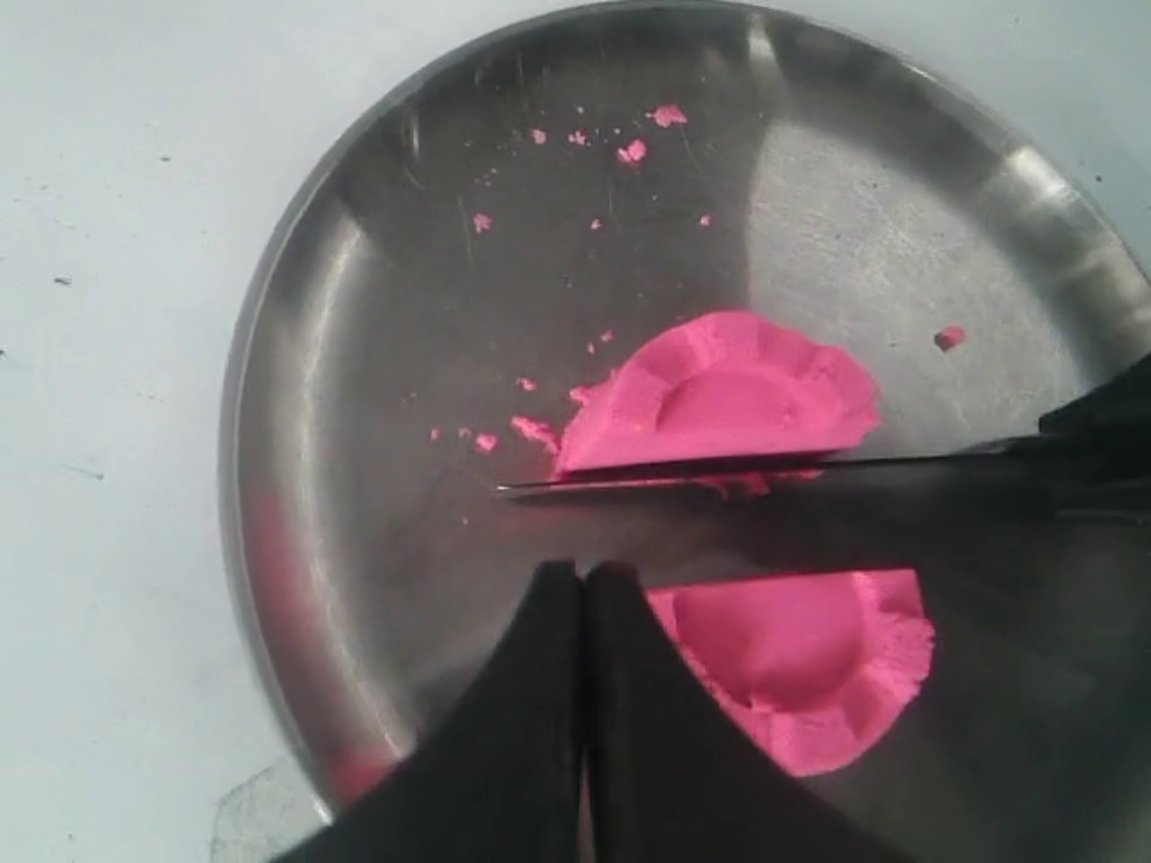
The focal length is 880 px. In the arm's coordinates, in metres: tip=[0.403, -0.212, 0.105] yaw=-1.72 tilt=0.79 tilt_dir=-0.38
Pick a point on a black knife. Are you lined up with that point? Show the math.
Black knife: pixel (720, 470)
Where the gripper would land if lowered straight down: (496, 682)
Error right in the image ≈ 0.049 m
Error up in the image ≈ 0.048 m
Image right, in the arm's axes = (cos(yaw), sin(yaw)) = (cos(-1.72), sin(-1.72)) = (-0.149, -0.989)
Image up, in the arm's axes = (-sin(yaw), cos(yaw)) = (0.989, -0.149)
Move = error right · image right + error up · image up = 0.049 · (-0.149, -0.989) + 0.048 · (0.989, -0.149) = (0.040, -0.056) m
New position = tip + move = (0.403, -0.212) + (0.040, -0.056) = (0.443, -0.268) m
Length of the move = √(0.040² + (-0.056)²) = 0.069 m
Lined up (within 0.02 m)? 0.069 ≥ 0.02, so no
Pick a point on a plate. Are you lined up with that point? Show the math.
Plate: pixel (360, 360)
Where the gripper would land if lowered straight down: (496, 682)
Error right in the image ≈ -0.036 m
Error up in the image ≈ 0.071 m
Image right, in the arm's axes = (cos(yaw), sin(yaw)) = (cos(-1.72), sin(-1.72)) = (-0.149, -0.989)
Image up, in the arm's axes = (-sin(yaw), cos(yaw)) = (0.989, -0.149)
Move = error right · image right + error up · image up = -0.036 · (-0.149, -0.989) + 0.071 · (0.989, -0.149) = (0.076, 0.025) m
New position = tip + move = (0.403, -0.212) + (0.076, 0.025) = (0.479, -0.187) m
Length of the move = √(0.076² + 0.025²) = 0.080 m
Lined up (within 0.02 m)? 0.080 ≥ 0.02, so no
